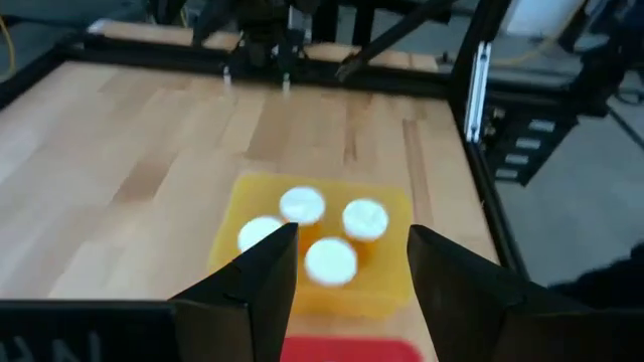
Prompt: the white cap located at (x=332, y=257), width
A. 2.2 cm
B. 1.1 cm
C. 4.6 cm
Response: C

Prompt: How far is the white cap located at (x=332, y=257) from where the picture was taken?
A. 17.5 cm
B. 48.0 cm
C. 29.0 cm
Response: C

